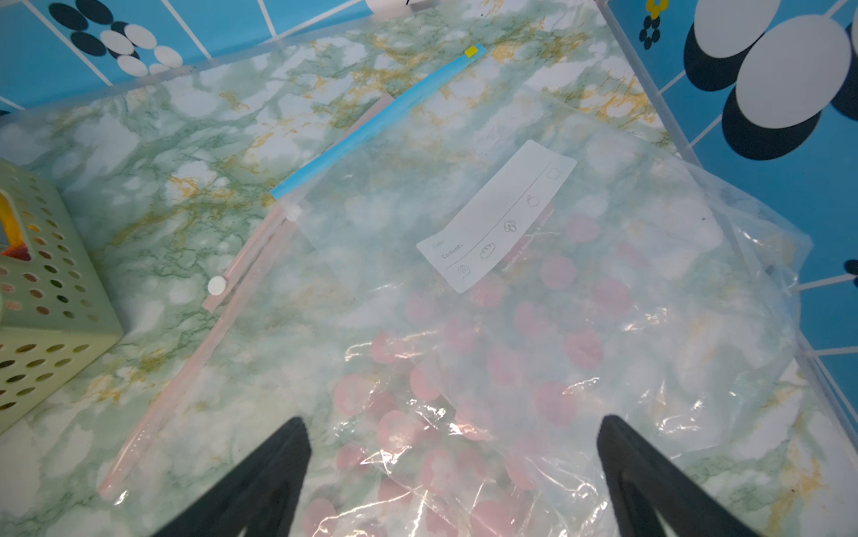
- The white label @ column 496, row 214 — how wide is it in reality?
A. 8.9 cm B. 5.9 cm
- B. 5.9 cm
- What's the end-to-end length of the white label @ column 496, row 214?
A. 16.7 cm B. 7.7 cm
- A. 16.7 cm
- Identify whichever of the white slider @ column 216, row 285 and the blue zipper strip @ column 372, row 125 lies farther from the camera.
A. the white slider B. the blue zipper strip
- B. the blue zipper strip
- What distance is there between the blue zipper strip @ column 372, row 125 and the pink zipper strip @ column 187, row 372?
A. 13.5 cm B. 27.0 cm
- B. 27.0 cm
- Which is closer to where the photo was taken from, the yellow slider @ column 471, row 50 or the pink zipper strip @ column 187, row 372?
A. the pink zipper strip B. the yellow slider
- A. the pink zipper strip
